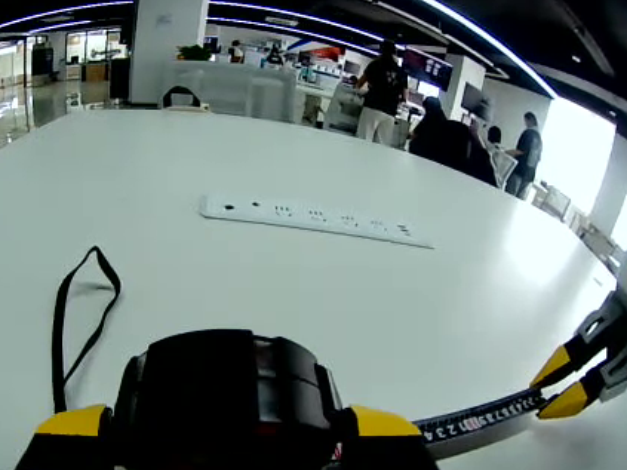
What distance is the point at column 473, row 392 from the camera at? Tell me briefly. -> Around 203 millimeters.
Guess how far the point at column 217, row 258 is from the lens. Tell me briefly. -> I'd say 254 millimeters.
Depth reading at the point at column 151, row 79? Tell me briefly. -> Depth: 4150 millimeters.
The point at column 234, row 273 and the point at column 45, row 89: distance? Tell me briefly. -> My estimate is 6496 millimeters.
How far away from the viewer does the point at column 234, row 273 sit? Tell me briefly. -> That's 244 millimeters.
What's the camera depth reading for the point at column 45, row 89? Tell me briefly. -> Approximately 3722 millimeters.
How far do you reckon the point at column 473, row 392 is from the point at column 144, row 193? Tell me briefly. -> Approximately 384 millimeters.
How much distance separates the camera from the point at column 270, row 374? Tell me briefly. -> That's 82 millimeters.
